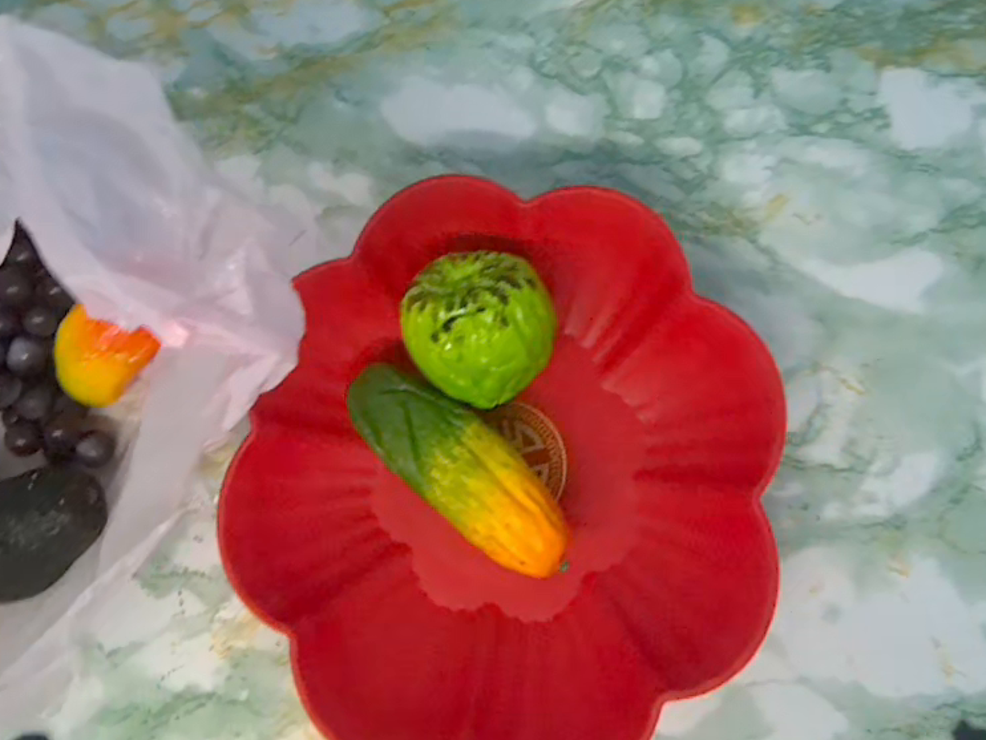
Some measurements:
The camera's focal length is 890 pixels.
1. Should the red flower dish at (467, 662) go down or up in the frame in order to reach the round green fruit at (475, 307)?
up
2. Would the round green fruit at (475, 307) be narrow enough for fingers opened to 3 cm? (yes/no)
no
